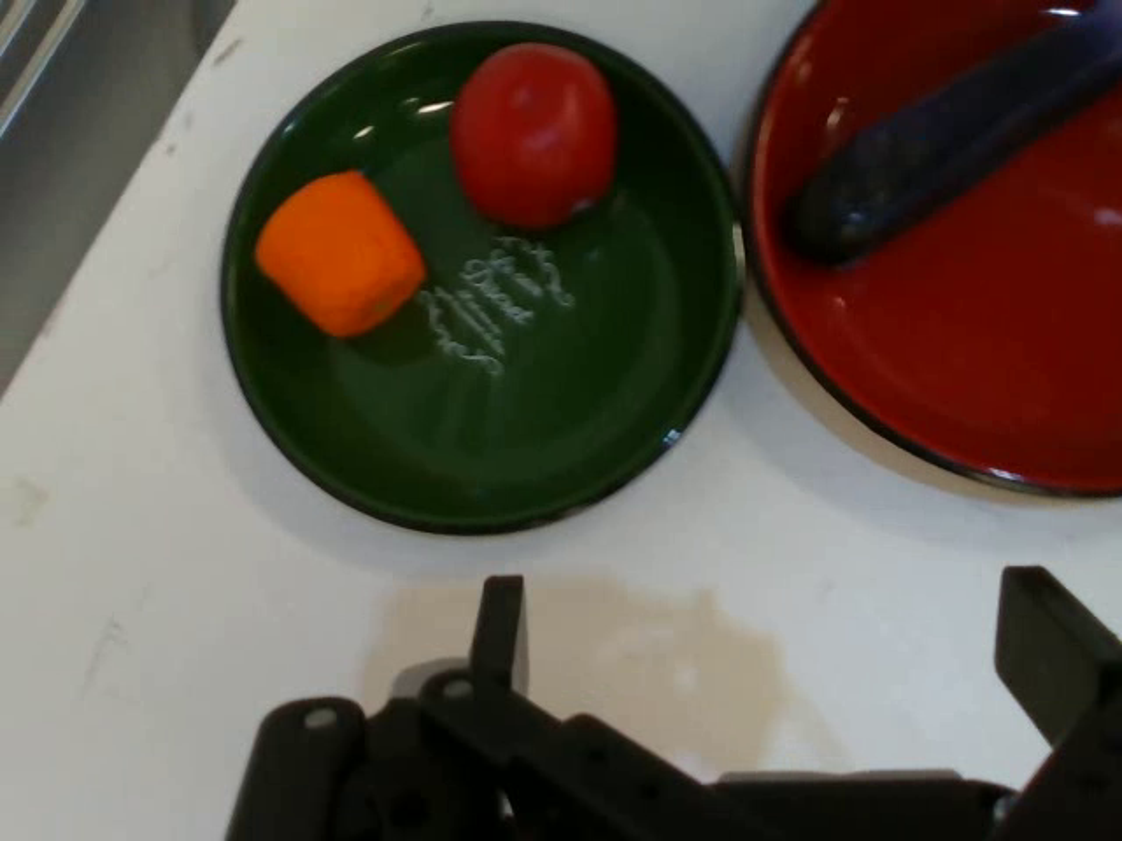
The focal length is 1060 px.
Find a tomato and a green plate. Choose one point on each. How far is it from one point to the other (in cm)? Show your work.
Tomato: pixel (535, 109), depth ≈ 41.9 cm
Green plate: pixel (551, 360), depth ≈ 46.2 cm
Gap in the image plane ≈ 9.7 cm
Depth gap = 46.2 - 41.9 = 4.3 cm
Straight-line distance = √(gap in the image plane² + depth gap²) = √(9.7² + 4.3²) = 10.6 cm
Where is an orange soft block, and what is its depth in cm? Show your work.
Location: (337, 249)
Opposite edges: (289, 198), (395, 309)
Size in pixels = √((395 - 289)² + (309 - 198)²) = 153 px
Actual size ≈ 6.3 cm
Depth = focal length × actual size / size in pixels = 1060 × 6.3 / 153 = 43.6 cm
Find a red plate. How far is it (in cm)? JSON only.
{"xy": [968, 340], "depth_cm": 43.7}
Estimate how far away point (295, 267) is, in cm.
43.0
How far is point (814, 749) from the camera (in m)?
0.419
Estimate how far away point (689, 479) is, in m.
0.446
